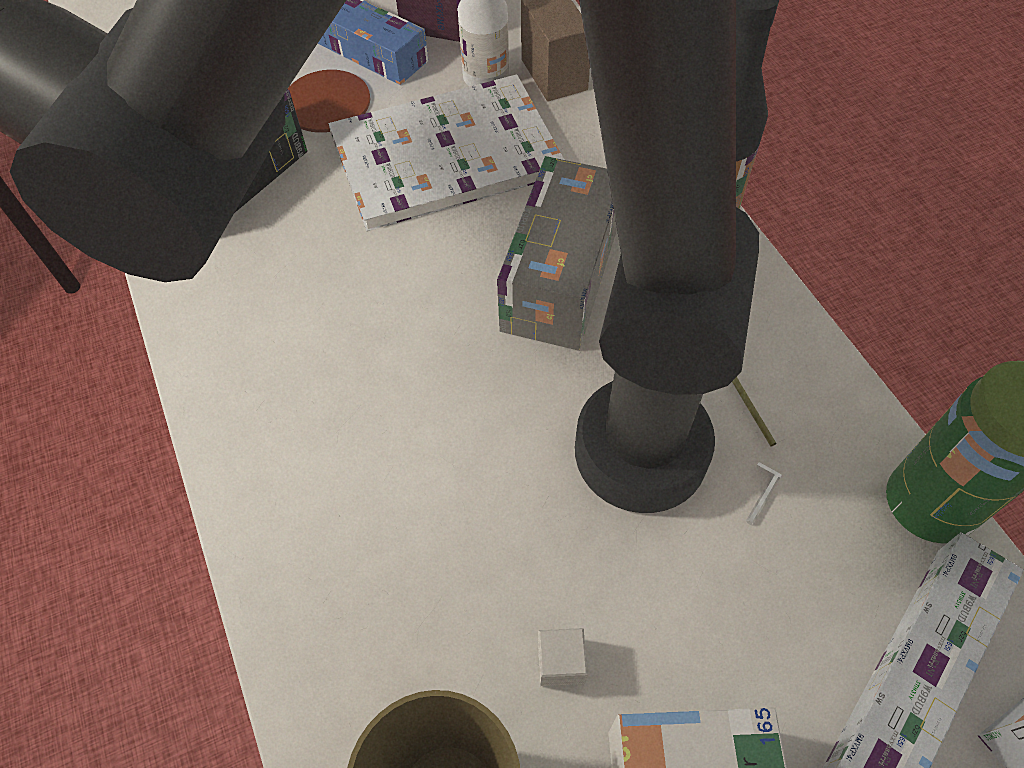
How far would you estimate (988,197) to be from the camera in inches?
62.88

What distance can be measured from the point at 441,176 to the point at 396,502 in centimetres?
31.0

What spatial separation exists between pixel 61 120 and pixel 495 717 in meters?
0.34

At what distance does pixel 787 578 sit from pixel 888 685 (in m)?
0.10

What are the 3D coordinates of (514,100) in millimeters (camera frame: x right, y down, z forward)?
(2, -272, 809)

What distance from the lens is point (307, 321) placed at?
0.70 metres

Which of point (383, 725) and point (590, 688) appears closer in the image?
point (383, 725)

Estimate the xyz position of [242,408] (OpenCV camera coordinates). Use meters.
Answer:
(-0.210, 0.019, 0.656)

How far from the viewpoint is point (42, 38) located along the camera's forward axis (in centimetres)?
32.5

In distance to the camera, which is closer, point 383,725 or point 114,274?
point 383,725

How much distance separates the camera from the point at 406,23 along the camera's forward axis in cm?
83.4

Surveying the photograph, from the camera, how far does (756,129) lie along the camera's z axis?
1.990ft

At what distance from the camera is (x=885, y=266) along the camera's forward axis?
4.975 feet

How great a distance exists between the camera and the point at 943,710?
0.50 metres

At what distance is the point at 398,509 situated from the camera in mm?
611

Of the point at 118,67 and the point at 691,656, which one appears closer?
the point at 118,67

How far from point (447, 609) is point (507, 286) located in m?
0.24
